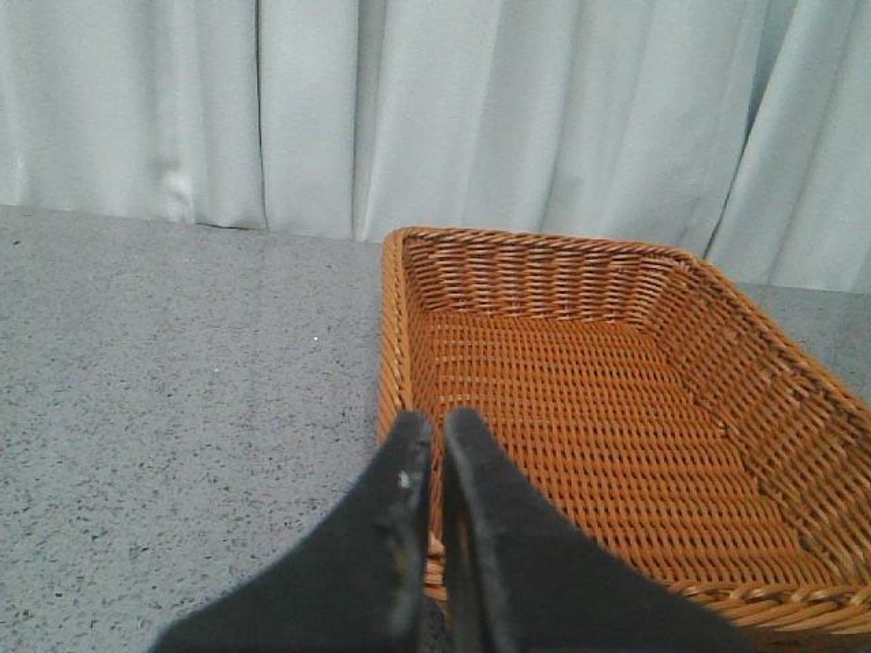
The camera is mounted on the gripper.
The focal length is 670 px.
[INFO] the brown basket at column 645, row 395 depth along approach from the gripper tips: 0.278 metres
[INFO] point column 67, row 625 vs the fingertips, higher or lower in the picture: lower
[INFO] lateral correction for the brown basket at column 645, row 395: right
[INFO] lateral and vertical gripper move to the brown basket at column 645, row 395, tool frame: 0.136 metres to the right, 0.134 metres down
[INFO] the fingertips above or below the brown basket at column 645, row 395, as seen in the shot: below
